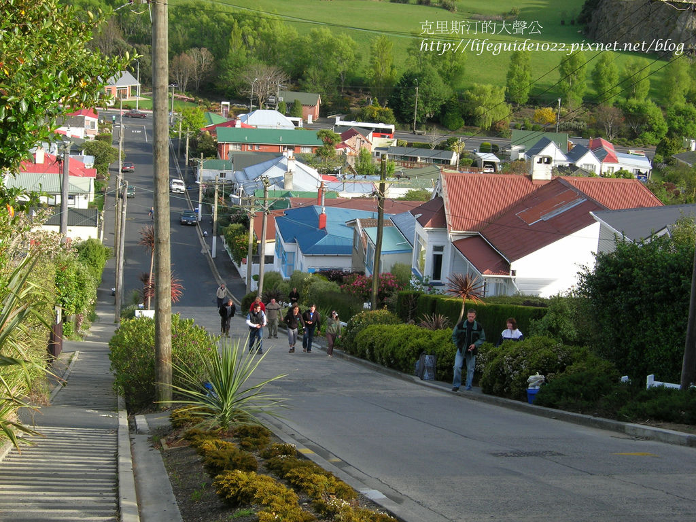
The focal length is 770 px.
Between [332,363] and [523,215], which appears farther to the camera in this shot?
[523,215]

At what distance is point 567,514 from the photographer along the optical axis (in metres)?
6.61

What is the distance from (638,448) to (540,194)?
26.9 metres

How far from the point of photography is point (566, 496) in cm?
720

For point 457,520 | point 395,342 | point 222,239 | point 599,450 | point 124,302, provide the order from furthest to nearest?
point 222,239 > point 124,302 > point 395,342 > point 599,450 > point 457,520

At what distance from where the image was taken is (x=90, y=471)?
848 centimetres

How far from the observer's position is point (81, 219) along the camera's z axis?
2516 inches

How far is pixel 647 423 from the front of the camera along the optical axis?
454 inches

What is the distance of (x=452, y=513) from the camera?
6.65m

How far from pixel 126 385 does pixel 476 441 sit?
269 inches

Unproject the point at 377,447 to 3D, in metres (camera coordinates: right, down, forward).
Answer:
(0.38, 2.38, 9.80)

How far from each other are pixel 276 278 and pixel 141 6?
128 feet

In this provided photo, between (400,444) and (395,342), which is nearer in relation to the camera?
(400,444)

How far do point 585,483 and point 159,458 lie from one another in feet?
16.7

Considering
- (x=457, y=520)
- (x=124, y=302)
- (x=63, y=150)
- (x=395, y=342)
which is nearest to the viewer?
(x=457, y=520)

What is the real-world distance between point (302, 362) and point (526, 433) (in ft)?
38.5

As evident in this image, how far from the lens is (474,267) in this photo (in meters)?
31.4

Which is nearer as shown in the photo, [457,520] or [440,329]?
[457,520]

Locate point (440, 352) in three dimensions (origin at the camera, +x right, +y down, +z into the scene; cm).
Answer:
(232, 229, 1923)

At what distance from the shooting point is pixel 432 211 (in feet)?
120

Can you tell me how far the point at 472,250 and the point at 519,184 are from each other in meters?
5.85

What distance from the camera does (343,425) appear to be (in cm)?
1173

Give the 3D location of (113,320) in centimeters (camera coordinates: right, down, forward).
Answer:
(-1387, 352, 4547)
